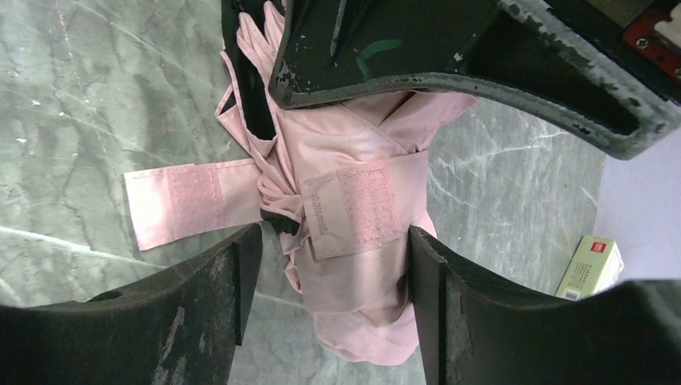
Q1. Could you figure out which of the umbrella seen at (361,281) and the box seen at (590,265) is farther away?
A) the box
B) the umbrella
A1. A) the box

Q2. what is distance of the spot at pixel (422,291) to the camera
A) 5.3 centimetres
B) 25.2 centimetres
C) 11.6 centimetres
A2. C) 11.6 centimetres

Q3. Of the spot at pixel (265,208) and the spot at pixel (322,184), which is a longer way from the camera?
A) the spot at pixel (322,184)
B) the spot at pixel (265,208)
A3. B) the spot at pixel (265,208)

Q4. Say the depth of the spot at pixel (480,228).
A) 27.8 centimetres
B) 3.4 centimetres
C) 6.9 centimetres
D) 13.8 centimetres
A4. A) 27.8 centimetres

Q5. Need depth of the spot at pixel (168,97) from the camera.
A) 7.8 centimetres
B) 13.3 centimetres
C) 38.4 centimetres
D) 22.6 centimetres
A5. B) 13.3 centimetres

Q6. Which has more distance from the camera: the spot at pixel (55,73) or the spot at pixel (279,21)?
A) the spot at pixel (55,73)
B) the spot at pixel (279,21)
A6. B) the spot at pixel (279,21)

